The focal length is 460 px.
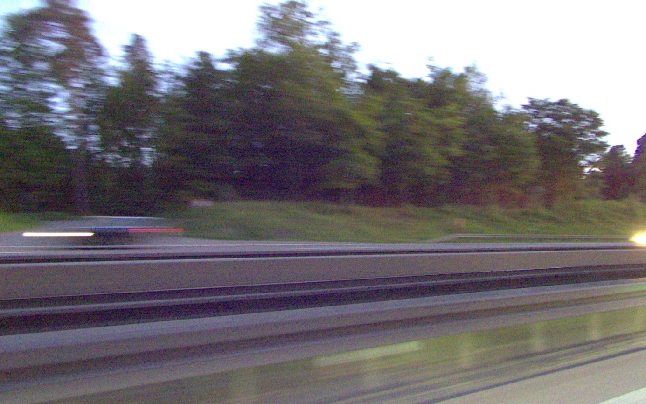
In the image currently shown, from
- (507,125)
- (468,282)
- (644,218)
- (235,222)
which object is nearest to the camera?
(468,282)

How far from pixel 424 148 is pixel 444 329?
135 feet

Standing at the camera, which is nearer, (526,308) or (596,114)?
(526,308)

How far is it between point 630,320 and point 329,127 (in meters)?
38.6

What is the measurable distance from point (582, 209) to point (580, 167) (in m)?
6.04

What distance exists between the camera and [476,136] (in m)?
55.7

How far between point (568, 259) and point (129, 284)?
207 inches

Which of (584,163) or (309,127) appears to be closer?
(309,127)

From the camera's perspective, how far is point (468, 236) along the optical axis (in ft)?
146

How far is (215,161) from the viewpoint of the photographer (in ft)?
124

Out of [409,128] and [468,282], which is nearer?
[468,282]

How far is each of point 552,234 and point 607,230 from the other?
48.0 ft

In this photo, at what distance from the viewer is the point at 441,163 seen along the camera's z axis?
4939 centimetres

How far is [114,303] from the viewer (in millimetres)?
4021

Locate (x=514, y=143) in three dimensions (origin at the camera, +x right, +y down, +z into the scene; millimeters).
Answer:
(20814, -6110, 52635)

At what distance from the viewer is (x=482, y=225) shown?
47186 mm

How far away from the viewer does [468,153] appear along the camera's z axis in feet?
180

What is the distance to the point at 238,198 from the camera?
123ft

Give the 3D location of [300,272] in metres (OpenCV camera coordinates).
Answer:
(-0.18, 0.53, 3.58)

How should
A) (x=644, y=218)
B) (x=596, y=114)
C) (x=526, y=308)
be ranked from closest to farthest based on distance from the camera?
(x=526, y=308)
(x=596, y=114)
(x=644, y=218)

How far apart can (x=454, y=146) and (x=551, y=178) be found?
19.3 metres

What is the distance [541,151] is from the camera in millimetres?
64607

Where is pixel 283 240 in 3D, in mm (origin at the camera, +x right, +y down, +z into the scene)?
(-2808, 2552, 31720)
